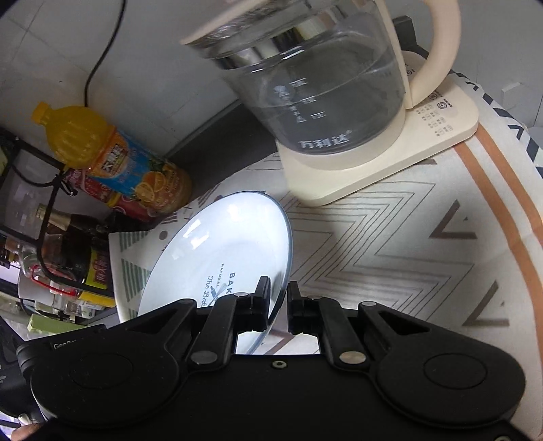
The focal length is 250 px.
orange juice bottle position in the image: (115, 159)
